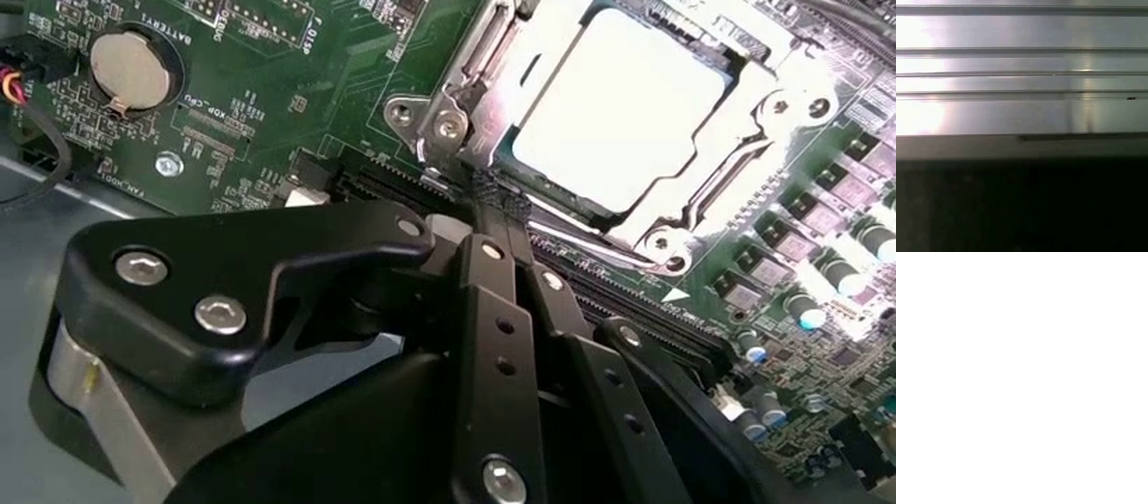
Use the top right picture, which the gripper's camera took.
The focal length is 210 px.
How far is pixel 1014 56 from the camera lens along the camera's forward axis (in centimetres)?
19.6

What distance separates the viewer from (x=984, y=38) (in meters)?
0.192

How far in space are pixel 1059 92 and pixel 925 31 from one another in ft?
0.451

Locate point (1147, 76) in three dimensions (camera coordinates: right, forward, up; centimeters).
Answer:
(12.5, 20.6, 4.9)

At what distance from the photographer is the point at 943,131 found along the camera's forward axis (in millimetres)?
202

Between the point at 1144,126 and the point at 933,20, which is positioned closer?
the point at 933,20

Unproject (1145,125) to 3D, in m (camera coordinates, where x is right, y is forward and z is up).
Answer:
(0.126, 0.212, 0.000)

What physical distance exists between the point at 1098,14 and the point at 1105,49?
33 millimetres

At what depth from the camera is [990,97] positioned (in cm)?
20.2

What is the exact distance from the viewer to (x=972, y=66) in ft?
0.640

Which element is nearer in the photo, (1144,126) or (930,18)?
(930,18)

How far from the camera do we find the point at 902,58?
0.627ft

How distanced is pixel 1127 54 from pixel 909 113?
21.8cm

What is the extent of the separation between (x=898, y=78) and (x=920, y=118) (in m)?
0.043

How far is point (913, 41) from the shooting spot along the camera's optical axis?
18.9cm

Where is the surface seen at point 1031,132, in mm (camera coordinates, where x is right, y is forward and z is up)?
(9, 206, -6)

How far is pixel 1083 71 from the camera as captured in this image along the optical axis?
202 millimetres

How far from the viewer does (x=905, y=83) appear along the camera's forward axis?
19.5 cm

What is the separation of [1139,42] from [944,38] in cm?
18.4

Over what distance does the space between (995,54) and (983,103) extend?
4.7cm
